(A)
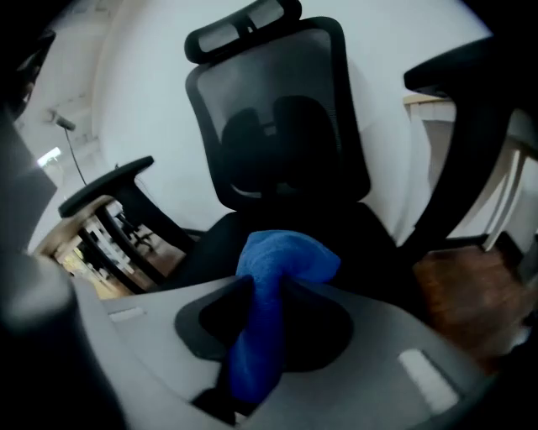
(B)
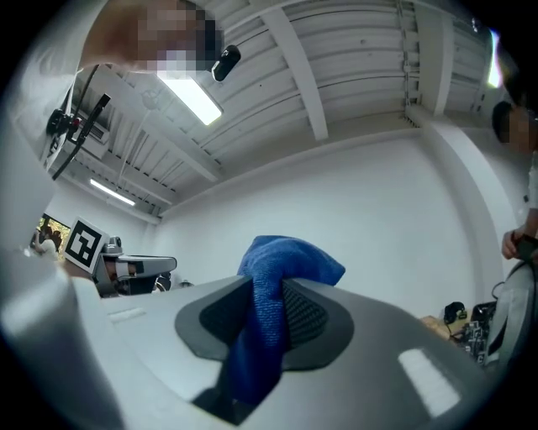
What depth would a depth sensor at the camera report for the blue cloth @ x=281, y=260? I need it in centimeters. Roughly 10.2 cm from the viewpoint.
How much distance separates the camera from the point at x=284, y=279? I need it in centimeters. About 9.7 cm.
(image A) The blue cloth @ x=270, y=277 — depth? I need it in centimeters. Depth: 9.5 cm.
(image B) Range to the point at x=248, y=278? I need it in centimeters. I'd say 9.6 cm.
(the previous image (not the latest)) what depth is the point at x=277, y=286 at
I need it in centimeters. I'd estimate 9.4 cm.
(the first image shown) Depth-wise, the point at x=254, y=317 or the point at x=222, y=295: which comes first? Should be the point at x=222, y=295.
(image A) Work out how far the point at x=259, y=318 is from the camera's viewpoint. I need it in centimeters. It's 8.7 cm away.
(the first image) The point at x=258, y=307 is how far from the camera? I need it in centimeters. Somewhere near 9.0 cm.
